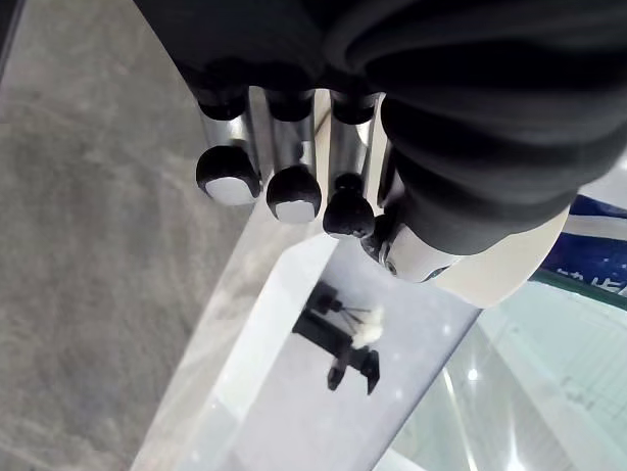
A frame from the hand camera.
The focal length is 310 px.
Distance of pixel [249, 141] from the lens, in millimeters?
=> I'd say 109 mm.
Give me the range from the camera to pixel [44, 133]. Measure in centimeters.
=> Maybe 19.6 cm.
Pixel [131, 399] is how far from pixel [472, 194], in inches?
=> Around 9.2 in, point to point.
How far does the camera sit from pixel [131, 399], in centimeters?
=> The depth is 20.1 cm.
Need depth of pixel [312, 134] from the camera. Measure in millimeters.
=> Looks like 115 mm.
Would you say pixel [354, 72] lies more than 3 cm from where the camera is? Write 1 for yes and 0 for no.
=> 1
